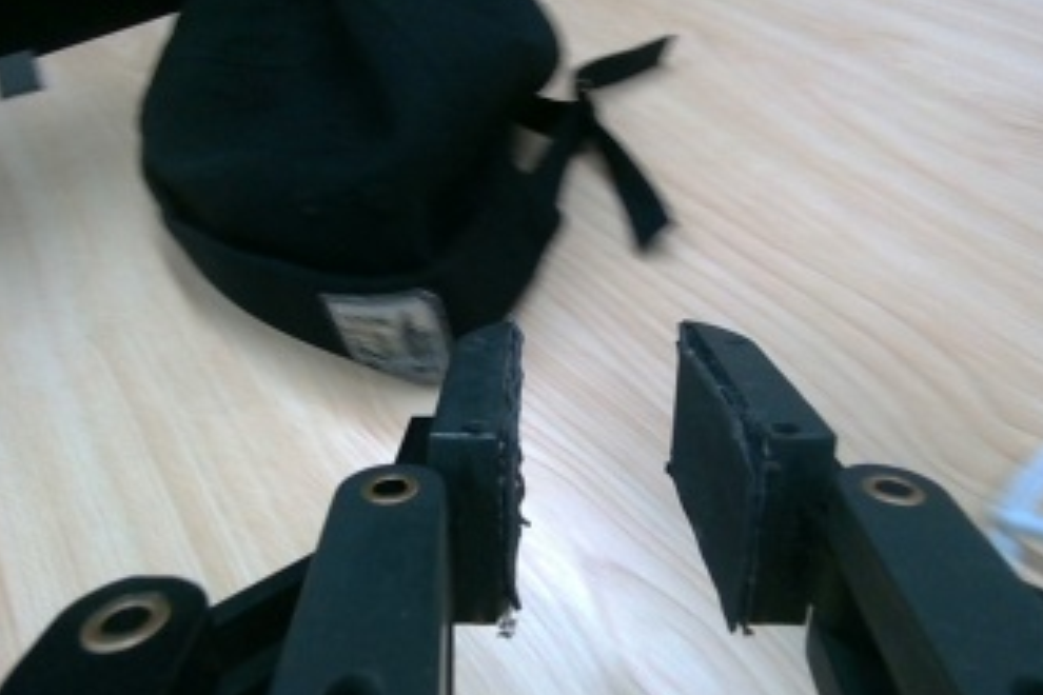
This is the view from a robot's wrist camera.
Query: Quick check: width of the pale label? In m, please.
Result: 0.034m.
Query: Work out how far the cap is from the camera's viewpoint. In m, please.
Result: 0.200m.
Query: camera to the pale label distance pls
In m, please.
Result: 0.201m.
